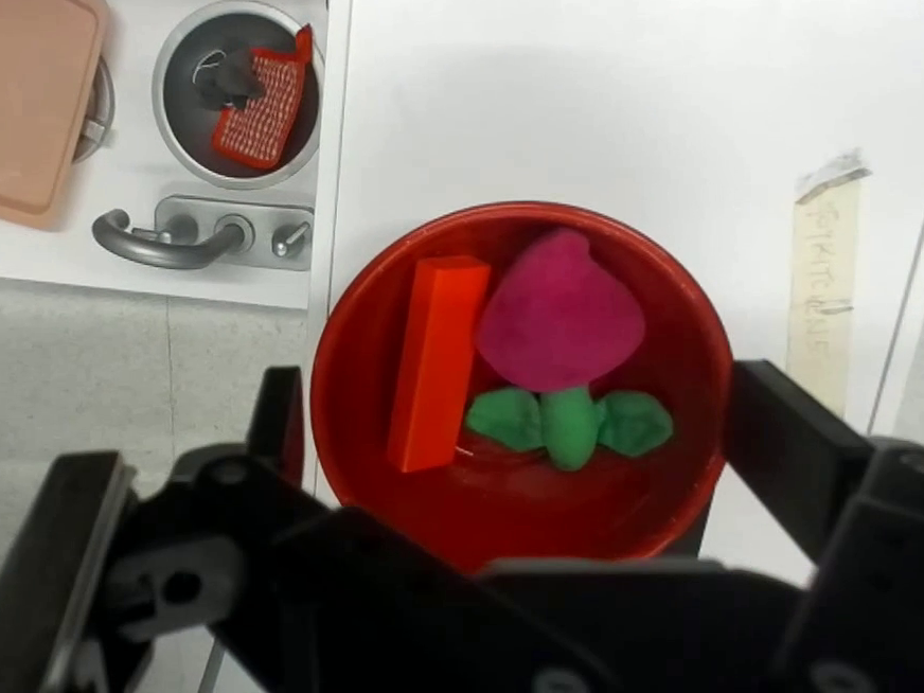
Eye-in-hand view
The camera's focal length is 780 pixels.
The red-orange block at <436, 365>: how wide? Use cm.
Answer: Roughly 3.0cm.
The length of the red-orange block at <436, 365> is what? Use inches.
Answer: Roughly 3.6in.
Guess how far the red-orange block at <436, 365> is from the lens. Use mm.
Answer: Roughly 318mm.
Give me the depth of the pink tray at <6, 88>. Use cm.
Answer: Roughly 69.2cm.
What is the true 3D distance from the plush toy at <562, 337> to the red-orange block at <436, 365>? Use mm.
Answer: Roughly 52mm.
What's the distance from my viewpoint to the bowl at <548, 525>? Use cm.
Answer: Roughly 31.9cm.
